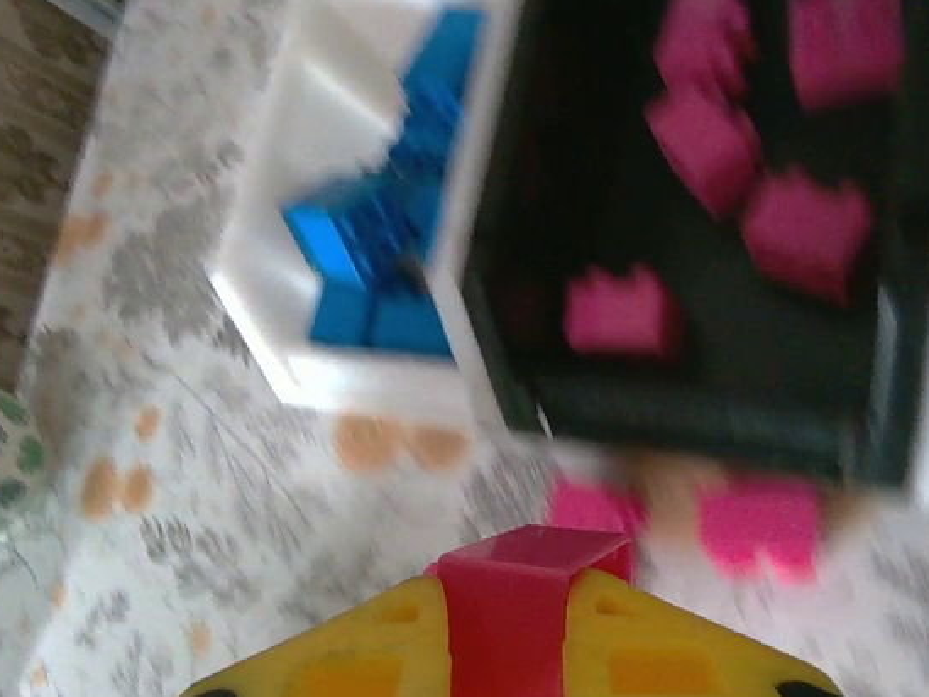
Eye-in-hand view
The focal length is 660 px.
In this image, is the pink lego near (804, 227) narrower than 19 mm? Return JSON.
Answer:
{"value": false}
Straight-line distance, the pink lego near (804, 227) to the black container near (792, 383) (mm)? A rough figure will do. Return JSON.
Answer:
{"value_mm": 51}
